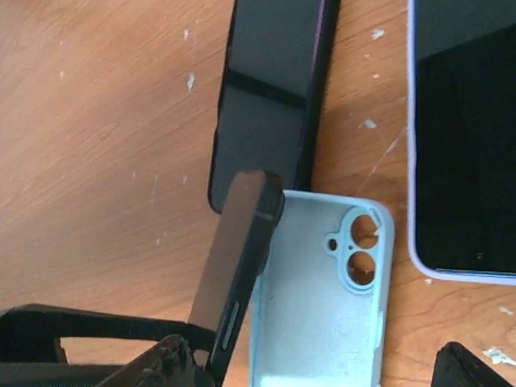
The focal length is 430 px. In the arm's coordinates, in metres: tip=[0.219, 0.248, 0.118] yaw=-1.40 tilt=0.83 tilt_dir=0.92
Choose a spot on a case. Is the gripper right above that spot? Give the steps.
Case: at (318, 323)
Going straight down, the gripper lands at: (472, 305)
Gap right in the image: about -0.078 m
Gap up in the image: about -0.014 m
Image right, in the arm's axes = (cos(yaw), sin(yaw)) = (cos(-1.40), sin(-1.40)) = (0.170, -0.985)
Image up, in the arm's axes = (-sin(yaw), cos(yaw)) = (0.985, 0.170)
Move = gap right * image right + gap up * image up = -0.078 * (0.170, -0.985) + (-0.014) * (0.985, 0.170) = (-0.027, 0.074) m
New position = tip + move = (0.219, 0.248) + (-0.027, 0.074) = (0.192, 0.322) m
Distance to move = sqrt((-0.027)^2 + 0.074^2) = 0.079 m
Lined up (within 0.02 m)? 0.079 >= 0.02, so no
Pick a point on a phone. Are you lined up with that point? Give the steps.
Phone: at (286, 1)
Going straight down, the gripper lands at: (472, 305)
Gap right in the image: about -0.090 m
Gap up in the image: about 0.164 m
Image right, in the arm's axes = (cos(yaw), sin(yaw)) = (cos(-1.40), sin(-1.40)) = (0.170, -0.985)
Image up, in the arm's axes = (-sin(yaw), cos(yaw)) = (0.985, 0.170)
Move = gap right * image right + gap up * image up = -0.090 * (0.170, -0.985) + 0.164 * (0.985, 0.170) = (0.146, 0.117) m
New position = tip + move = (0.219, 0.248) + (0.146, 0.117) = (0.365, 0.365) m
Distance to move = sqrt(0.146^2 + 0.117^2) = 0.187 m
Lined up (within 0.02 m)? 0.187 >= 0.02, so no
